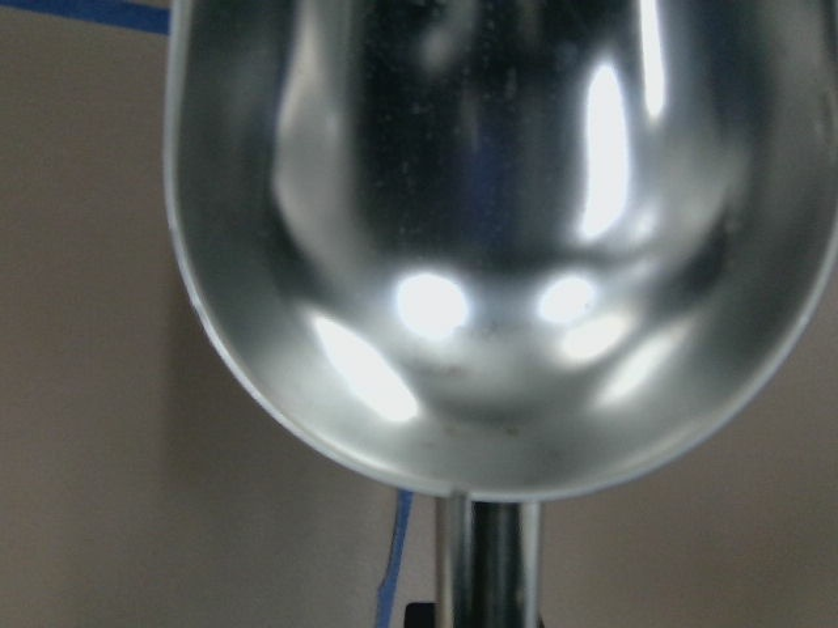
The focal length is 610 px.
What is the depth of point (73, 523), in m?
0.28
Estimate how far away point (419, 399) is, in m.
0.12
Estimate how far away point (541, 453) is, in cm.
10.8
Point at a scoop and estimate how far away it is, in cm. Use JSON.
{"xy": [502, 247], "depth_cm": 12.0}
